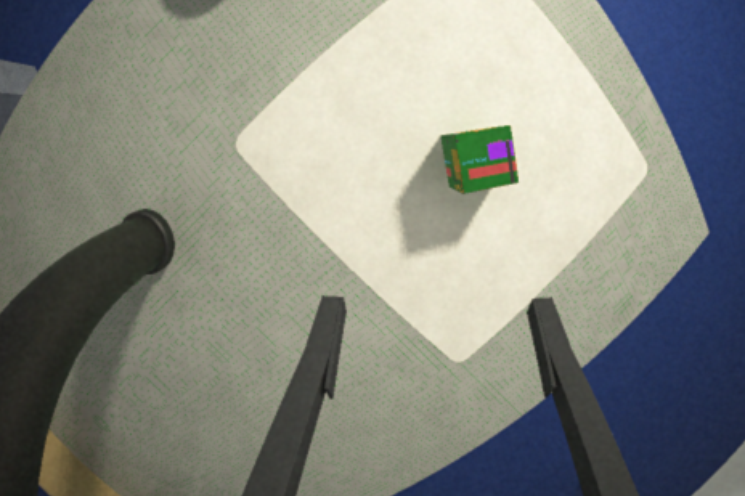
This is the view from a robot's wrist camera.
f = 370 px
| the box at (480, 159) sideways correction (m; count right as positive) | 0.062 |
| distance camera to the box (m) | 0.402 |
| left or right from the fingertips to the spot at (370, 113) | left |
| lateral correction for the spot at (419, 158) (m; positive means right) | -0.005 |
